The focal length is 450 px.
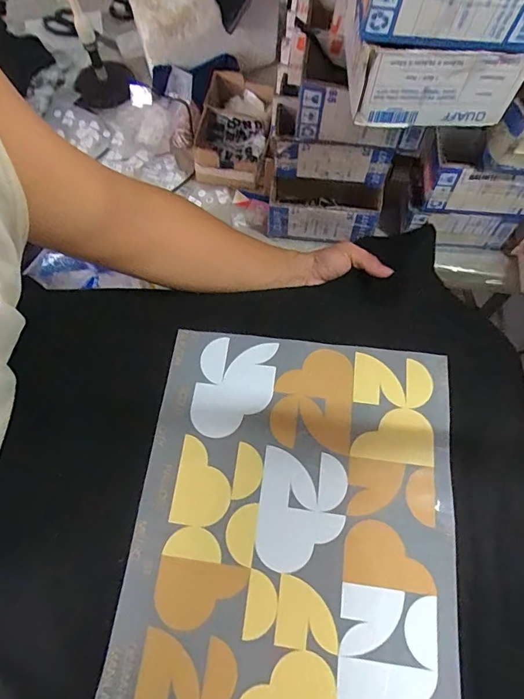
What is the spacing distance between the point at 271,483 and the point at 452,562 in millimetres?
173

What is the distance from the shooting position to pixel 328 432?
44.2cm

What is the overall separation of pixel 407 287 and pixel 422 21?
0.251m

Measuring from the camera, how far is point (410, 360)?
1.534 feet

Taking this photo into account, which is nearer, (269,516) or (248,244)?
(269,516)

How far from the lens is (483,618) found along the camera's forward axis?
394 millimetres

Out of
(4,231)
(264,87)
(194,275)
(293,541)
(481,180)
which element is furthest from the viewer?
(264,87)

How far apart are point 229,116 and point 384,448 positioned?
585 millimetres

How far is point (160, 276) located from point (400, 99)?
292 mm

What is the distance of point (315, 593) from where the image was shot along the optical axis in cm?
38.5

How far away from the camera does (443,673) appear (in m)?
0.362

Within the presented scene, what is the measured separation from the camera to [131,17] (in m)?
0.917

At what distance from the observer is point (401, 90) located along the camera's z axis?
16.68 inches

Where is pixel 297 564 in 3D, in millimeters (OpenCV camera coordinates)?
(31, 189, 393)

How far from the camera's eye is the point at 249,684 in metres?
0.362

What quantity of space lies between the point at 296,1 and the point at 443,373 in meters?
0.583

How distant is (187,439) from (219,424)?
0.034 m

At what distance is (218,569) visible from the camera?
1.290 ft

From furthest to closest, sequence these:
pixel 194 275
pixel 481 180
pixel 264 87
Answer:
1. pixel 264 87
2. pixel 481 180
3. pixel 194 275

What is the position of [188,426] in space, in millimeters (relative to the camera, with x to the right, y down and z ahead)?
(-73, 77, 443)

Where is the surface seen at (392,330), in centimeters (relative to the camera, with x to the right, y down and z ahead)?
(14.1, -2.1, 48.4)

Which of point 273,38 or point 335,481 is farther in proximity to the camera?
point 273,38

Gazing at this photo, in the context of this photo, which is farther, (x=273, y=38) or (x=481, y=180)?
(x=273, y=38)
